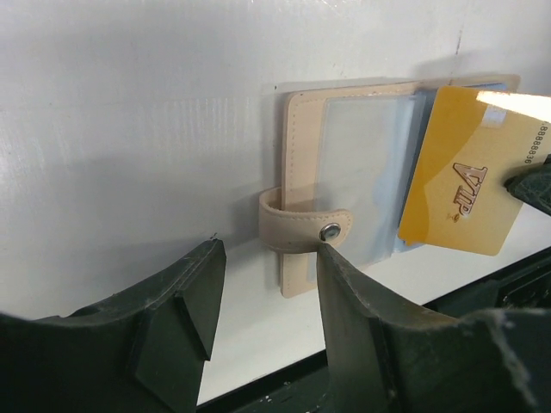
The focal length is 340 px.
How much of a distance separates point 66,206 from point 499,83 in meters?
0.23

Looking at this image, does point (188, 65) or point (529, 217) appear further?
point (529, 217)

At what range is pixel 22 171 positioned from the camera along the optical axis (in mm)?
104

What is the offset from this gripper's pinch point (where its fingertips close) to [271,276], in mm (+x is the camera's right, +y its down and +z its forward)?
(1, 18, 24)

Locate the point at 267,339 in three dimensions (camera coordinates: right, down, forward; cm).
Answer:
(-0.7, 7.5, 19.5)

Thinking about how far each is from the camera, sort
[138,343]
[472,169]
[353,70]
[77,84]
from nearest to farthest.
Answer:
1. [138,343]
2. [77,84]
3. [353,70]
4. [472,169]

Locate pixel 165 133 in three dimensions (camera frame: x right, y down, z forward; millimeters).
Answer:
(-40, -27, 119)

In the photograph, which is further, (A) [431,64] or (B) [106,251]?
(A) [431,64]

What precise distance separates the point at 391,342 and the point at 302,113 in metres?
0.11

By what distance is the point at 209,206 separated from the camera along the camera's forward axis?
0.14 meters

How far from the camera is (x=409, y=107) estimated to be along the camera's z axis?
164mm

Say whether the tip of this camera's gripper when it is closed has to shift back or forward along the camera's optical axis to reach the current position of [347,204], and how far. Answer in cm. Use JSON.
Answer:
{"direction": "forward", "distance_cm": 2.2}

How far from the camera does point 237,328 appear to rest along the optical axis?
7.04 inches

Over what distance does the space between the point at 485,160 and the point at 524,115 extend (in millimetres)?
25

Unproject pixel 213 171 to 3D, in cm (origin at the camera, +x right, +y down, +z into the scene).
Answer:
(-2.6, -1.5, 13.4)

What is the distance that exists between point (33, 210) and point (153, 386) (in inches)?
2.99

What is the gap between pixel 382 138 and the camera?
16.4cm

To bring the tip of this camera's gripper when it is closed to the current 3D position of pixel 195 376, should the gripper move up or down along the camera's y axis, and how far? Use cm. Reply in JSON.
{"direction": "down", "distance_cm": 3.6}

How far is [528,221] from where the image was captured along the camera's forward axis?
299 mm

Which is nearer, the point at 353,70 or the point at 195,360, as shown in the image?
the point at 195,360

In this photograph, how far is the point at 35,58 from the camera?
9.4 cm

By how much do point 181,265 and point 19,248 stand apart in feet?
0.18

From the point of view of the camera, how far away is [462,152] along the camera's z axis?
0.544 ft

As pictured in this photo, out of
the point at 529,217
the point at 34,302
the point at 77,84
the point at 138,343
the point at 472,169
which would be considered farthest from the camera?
the point at 529,217

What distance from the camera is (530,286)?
1.173 feet

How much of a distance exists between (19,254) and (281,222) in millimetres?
94

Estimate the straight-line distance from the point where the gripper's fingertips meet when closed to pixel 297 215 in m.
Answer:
0.02
